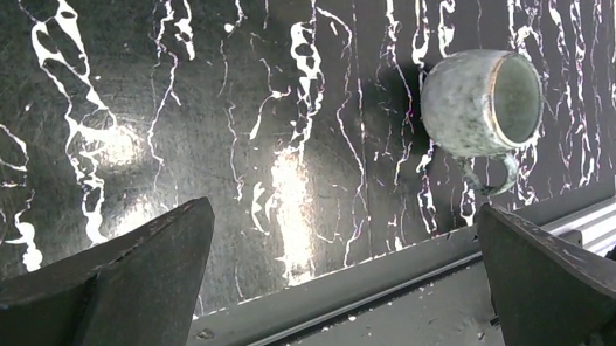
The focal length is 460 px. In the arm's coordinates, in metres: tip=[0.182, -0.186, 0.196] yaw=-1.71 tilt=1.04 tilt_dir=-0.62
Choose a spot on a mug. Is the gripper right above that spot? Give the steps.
Mug: at (483, 96)
Where the gripper would land: (171, 186)
Gap right in the image ≈ 0.212 m
Gap up in the image ≈ 0.070 m
Image right, in the arm's axes = (cos(yaw), sin(yaw)) = (cos(-1.71), sin(-1.71)) = (-0.139, -0.990)
Image up, in the arm's axes = (-sin(yaw), cos(yaw)) = (0.990, -0.139)
Move = gap right × image right + gap up × image up = 0.212 × (-0.139, -0.990) + 0.070 × (0.990, -0.139) = (0.040, -0.220) m
New position = tip + move = (0.182, -0.186) + (0.040, -0.220) = (0.222, -0.406) m
Distance to move = √(0.040² + (-0.220)²) = 0.224 m
Lined up (within 0.02 m)? 0.224 ≥ 0.02, so no
